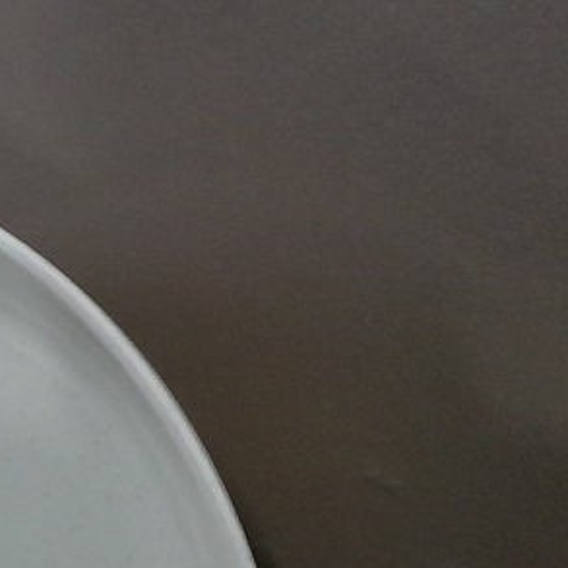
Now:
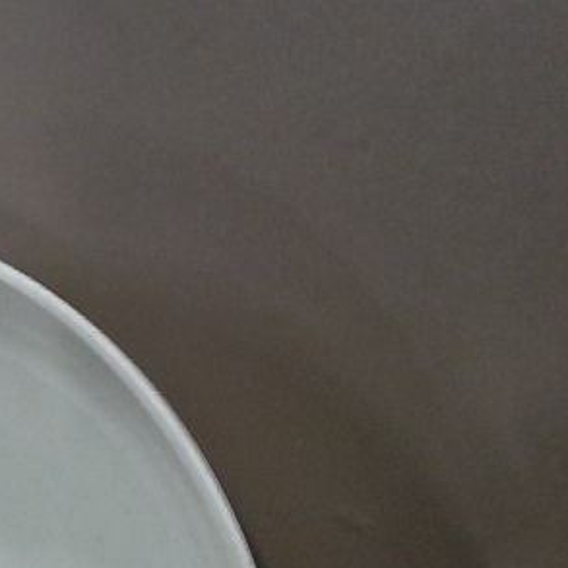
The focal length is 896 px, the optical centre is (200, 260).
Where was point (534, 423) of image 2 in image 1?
out of view
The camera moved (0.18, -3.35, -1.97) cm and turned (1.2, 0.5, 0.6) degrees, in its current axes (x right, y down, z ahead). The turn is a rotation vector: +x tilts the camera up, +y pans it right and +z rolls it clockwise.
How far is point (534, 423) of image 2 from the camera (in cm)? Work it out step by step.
In image 1: out of view, so can't triangulate
Depth ≈ 18.3 cm
